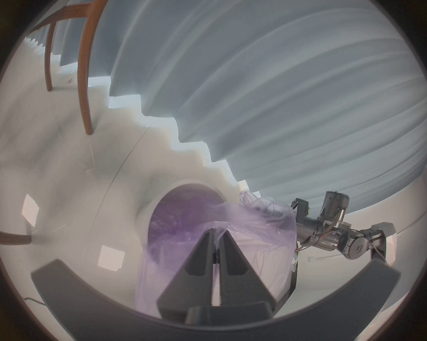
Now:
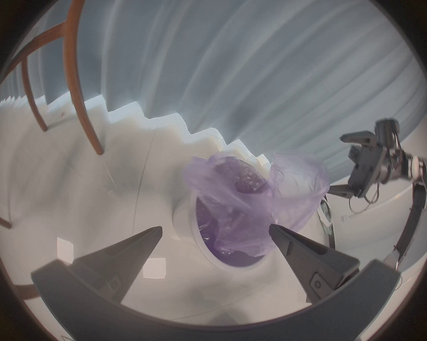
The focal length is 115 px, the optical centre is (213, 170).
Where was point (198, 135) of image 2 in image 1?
[186, 145]
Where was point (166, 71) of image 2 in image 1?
[174, 77]
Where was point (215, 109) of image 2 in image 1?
[209, 126]
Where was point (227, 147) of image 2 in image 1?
[211, 165]
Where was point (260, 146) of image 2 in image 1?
[244, 172]
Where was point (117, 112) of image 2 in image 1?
[117, 98]
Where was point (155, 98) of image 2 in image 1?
[156, 99]
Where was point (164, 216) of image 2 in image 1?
[128, 213]
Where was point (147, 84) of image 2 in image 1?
[152, 83]
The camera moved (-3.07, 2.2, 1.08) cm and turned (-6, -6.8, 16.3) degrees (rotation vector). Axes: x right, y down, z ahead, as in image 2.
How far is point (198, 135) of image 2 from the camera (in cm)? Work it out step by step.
Match in image 1: (186, 145)
Lens distortion: small
With the camera's turn undone = (186, 145) rotated by (6, 6.8, -16.3) degrees = (192, 140)
Shift in x = 192 − 198 = -6 px, too small to triangulate
Depth ≈ 58.8 cm
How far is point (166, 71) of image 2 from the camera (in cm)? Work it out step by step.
Match in image 1: (174, 77)
Lens distortion: too large to triangulate
Depth ≈ 26.4 cm
